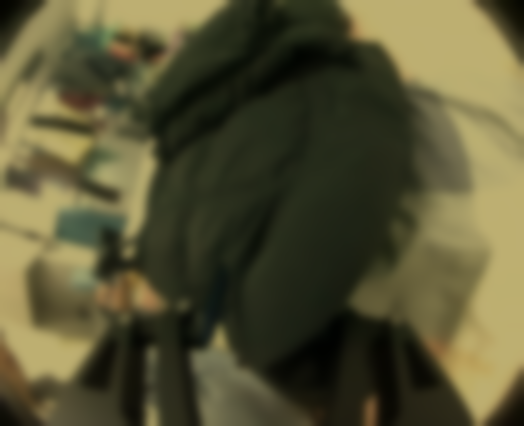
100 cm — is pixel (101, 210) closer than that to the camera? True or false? False.
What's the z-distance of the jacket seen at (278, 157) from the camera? 17.7 cm.
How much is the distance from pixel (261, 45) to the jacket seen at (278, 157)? 15.8 cm.
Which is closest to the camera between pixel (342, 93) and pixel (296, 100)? Pixel (342, 93).
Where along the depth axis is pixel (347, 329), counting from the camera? 7.2 cm.
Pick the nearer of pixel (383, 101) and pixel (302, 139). Pixel (383, 101).
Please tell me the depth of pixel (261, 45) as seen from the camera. 18.3 cm.
